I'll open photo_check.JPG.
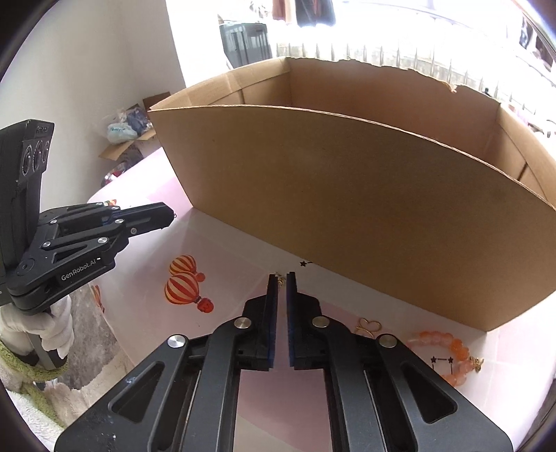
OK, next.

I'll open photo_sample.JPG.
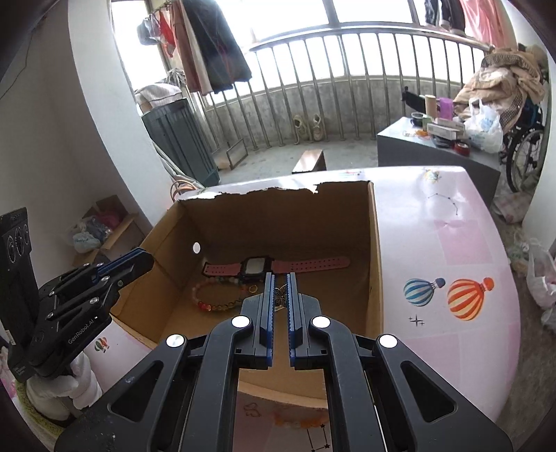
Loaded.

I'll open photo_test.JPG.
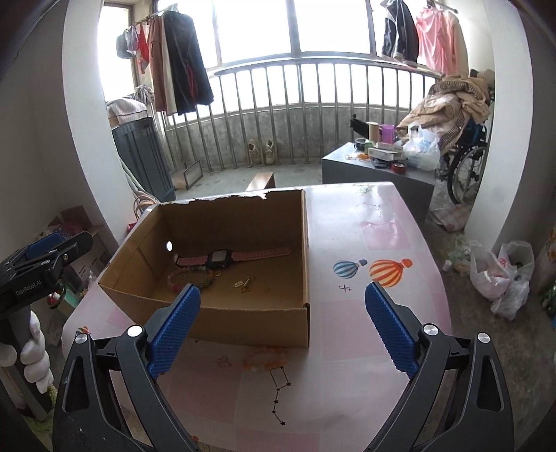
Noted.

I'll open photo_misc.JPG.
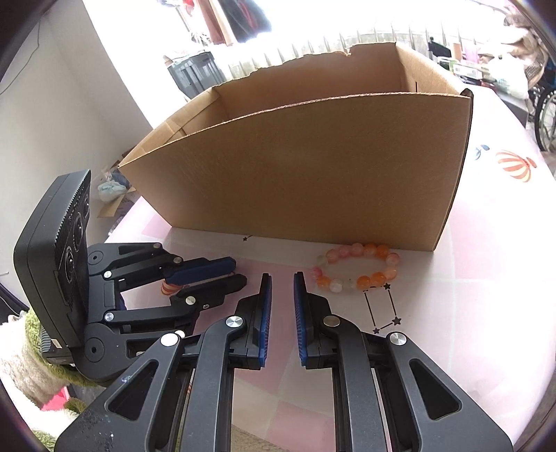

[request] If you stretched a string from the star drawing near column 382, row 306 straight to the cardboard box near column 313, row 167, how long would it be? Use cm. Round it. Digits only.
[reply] 9
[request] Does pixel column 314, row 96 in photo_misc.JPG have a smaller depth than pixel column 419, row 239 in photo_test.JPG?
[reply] yes
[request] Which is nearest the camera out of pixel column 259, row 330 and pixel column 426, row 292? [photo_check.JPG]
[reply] pixel column 259, row 330
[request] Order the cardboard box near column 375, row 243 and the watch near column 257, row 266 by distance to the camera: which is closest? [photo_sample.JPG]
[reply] cardboard box
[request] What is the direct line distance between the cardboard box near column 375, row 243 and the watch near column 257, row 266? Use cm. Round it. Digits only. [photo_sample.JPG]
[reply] 18
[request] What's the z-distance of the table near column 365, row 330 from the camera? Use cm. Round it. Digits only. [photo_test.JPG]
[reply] 25
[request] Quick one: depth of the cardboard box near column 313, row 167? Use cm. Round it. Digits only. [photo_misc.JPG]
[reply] 10
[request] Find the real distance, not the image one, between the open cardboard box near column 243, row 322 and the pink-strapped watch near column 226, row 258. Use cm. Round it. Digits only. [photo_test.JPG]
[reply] 19
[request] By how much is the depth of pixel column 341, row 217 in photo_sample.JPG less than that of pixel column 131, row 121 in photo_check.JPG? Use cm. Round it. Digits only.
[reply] 52
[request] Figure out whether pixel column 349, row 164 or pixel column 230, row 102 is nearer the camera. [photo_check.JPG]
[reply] pixel column 349, row 164
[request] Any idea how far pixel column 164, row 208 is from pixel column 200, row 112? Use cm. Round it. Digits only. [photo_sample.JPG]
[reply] 138
